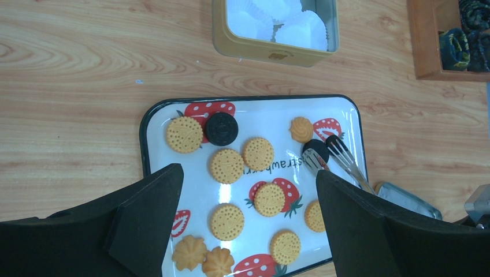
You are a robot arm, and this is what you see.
(1) Can you tell me whether the tray near x=264, y=113 is within 0.1 m of the gripper's fingertips in a straight line? Answer yes or no.
Solution: No.
(2) To place the tray near x=264, y=113 at the golden cookie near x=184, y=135, which direction across the image would it travel, left or right?
Solution: Left.
